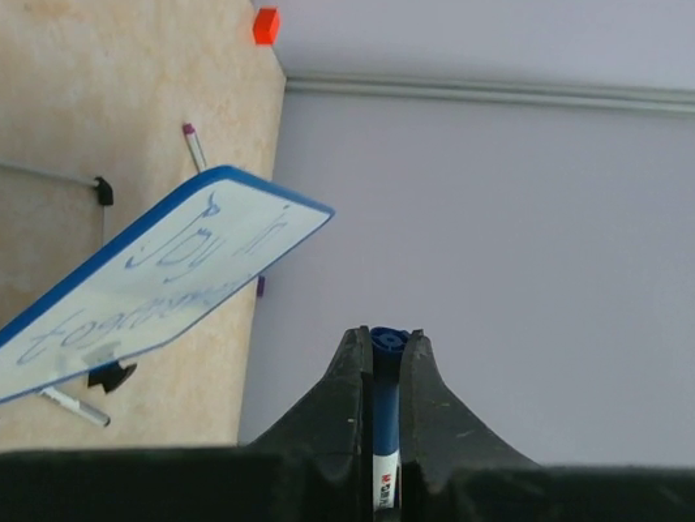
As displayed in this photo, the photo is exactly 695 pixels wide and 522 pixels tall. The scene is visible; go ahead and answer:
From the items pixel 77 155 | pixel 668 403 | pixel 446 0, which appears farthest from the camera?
pixel 668 403

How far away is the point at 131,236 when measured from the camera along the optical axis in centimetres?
25.2

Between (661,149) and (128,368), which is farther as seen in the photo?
(661,149)

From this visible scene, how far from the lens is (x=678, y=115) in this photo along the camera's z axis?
3.046 ft

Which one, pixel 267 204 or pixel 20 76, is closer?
pixel 267 204

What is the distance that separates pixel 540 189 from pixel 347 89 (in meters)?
0.375

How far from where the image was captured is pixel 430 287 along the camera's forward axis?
91.9cm

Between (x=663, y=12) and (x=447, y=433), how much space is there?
844 millimetres

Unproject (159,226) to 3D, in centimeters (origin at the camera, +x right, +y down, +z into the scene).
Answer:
(-8.3, -1.5, 25.8)

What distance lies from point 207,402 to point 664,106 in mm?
860

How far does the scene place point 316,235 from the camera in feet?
3.149

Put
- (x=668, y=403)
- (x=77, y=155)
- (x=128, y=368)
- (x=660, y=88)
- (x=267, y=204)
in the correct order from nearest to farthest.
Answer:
(x=267, y=204), (x=77, y=155), (x=128, y=368), (x=668, y=403), (x=660, y=88)

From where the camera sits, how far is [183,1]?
1.917 feet

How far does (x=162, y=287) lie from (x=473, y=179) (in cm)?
69.2

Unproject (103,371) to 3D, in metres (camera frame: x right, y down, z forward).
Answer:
(-0.195, 0.089, 0.463)

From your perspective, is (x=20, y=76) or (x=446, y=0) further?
(x=446, y=0)

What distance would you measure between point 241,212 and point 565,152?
2.513 ft

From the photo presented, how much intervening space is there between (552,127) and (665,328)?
38.1 centimetres

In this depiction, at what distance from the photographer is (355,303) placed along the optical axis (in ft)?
3.049

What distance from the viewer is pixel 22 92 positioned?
37.6 cm

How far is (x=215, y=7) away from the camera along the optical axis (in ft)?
2.173

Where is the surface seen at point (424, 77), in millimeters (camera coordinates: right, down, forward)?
(133, -313, 963)

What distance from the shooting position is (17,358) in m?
0.293
